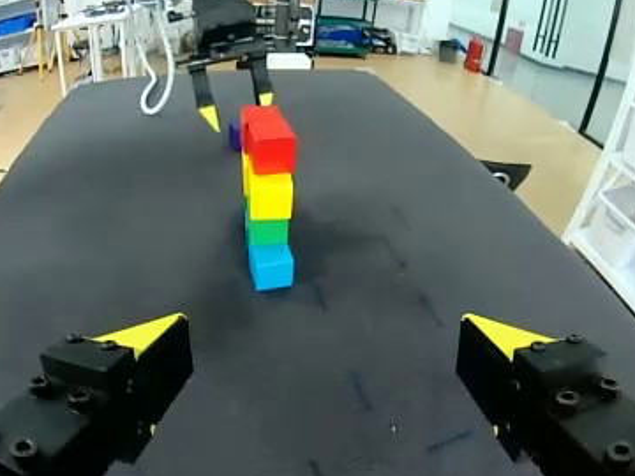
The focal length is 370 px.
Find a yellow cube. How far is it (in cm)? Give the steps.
Pixel: (268, 193)
Opposite edges: (270, 175), (270, 219)
Span in the image = 219 - 175 = 44 px
Physical span ≈ 3.3 cm
Distance from the camera = focal length × physical span / span in the image = 370 × 3.3 / 44 = 27.8 cm
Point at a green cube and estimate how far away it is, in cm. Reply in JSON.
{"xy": [265, 233], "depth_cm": 28.0}
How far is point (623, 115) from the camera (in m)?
1.11
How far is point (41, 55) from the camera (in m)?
2.94
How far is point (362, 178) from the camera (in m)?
0.45
